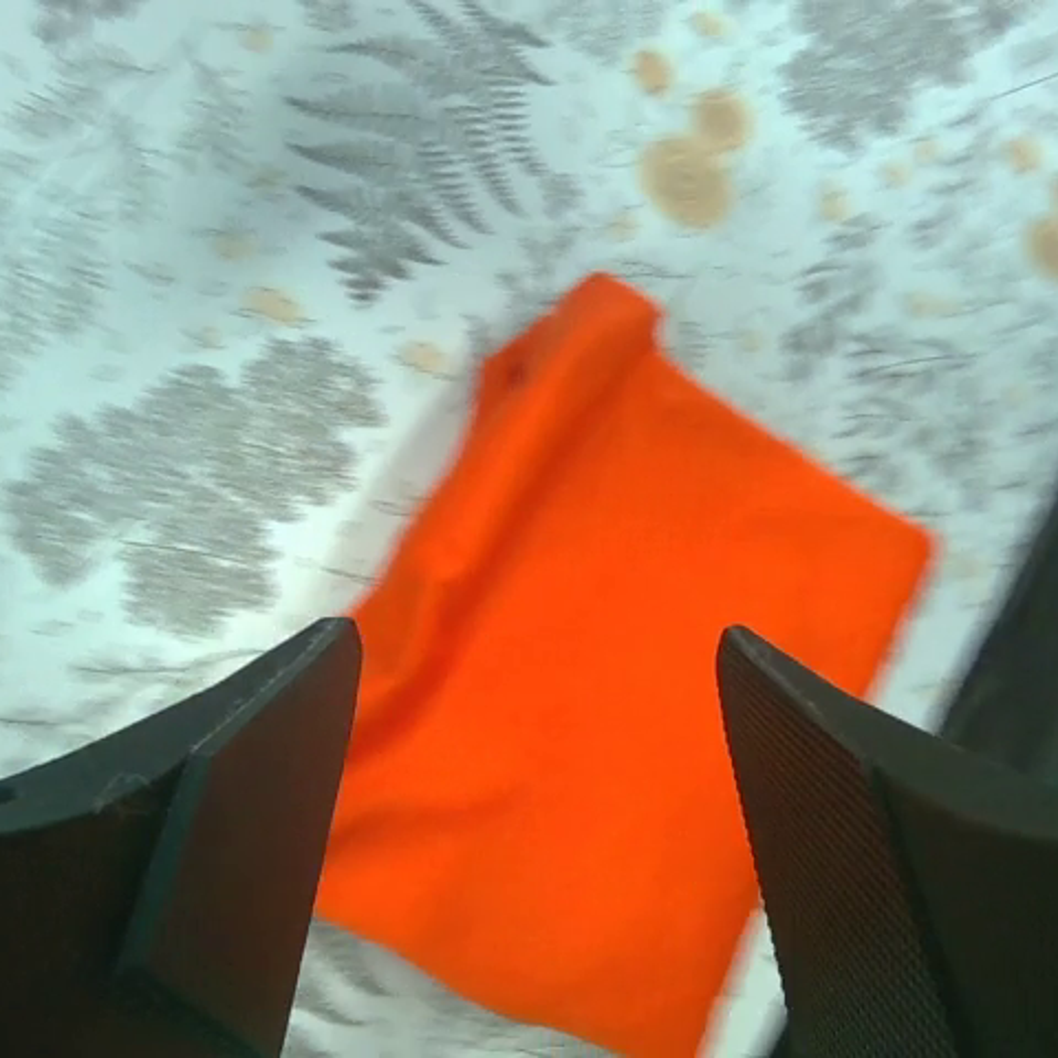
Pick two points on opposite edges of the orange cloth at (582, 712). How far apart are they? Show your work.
True size ≈ 21.9 cm
Edges: (452, 988), (728, 408)
Apparent size = √((728 − 452)² + (988 − 408)²) = 642 px
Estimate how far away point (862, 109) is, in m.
0.43
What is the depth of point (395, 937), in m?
0.25
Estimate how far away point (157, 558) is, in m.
0.29
